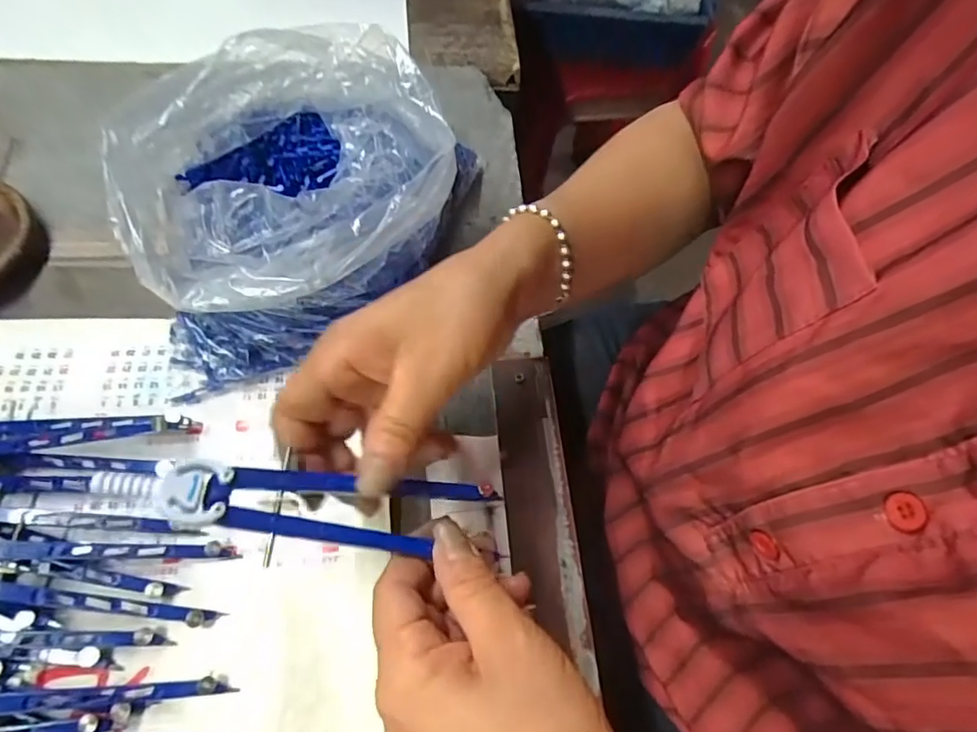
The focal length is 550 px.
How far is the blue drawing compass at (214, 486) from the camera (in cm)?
22.2
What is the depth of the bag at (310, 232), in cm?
33.5
